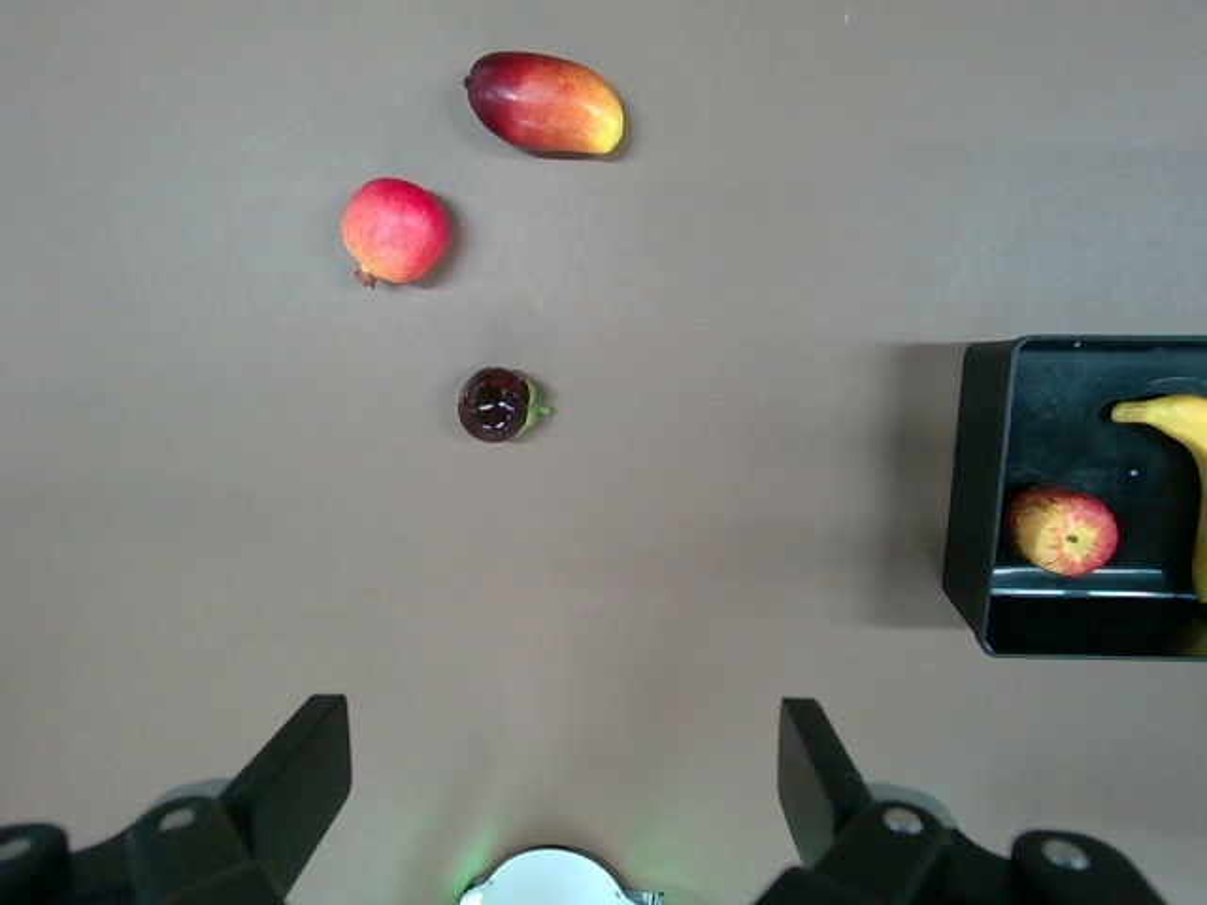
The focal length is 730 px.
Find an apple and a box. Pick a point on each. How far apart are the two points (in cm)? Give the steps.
Apple: at (1064, 528), depth ≈ 55.9 cm
Box: at (981, 472), depth ≈ 55.8 cm
Offset across the image ≈ 7.9 cm
Depth offset = 55.9 − 55.8 = 0.1 cm
Straight-line distance = √(offset across the image² + depth offset²) = √(7.9² + 0.1²) = 7.9 cm
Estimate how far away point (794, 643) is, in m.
0.661
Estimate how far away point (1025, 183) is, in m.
0.576
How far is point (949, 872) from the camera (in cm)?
9.8
